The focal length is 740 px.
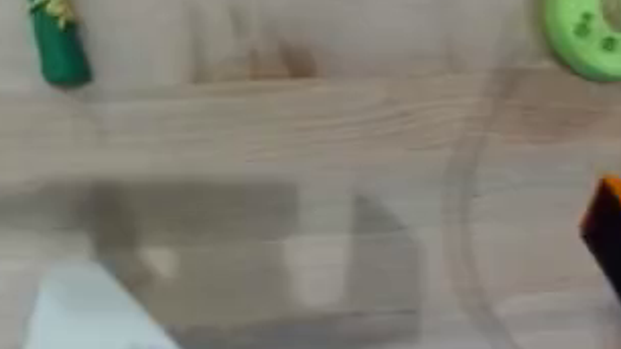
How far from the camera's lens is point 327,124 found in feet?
1.483

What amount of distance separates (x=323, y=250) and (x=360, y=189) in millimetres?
44

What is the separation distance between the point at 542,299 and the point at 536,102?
0.124 meters

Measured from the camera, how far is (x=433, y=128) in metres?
0.468

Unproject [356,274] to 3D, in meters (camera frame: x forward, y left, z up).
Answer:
(0.439, -0.026, -0.060)

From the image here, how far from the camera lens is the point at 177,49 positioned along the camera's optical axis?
43.7 cm

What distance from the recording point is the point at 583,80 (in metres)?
0.499

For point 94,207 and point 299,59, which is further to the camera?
point 299,59

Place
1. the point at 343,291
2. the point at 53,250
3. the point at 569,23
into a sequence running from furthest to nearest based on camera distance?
the point at 569,23
the point at 343,291
the point at 53,250

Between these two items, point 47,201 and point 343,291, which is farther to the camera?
point 343,291

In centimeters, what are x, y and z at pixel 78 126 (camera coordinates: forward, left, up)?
(41.4, 13.3, 2.7)

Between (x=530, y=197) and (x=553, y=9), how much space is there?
0.119 metres

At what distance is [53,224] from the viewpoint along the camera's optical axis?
1.314ft

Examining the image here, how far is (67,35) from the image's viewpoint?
0.403 metres

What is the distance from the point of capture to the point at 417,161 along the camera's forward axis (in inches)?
18.19

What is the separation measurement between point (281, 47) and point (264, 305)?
0.511 ft

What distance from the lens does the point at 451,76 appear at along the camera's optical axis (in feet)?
1.569

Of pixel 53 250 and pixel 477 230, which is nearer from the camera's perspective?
pixel 53 250

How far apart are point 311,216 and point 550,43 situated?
195 millimetres

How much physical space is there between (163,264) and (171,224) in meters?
0.024

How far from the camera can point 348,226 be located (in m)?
0.444

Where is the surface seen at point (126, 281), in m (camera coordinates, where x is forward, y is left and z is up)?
(0.405, 0.103, -0.060)

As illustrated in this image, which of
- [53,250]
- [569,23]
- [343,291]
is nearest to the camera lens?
[53,250]
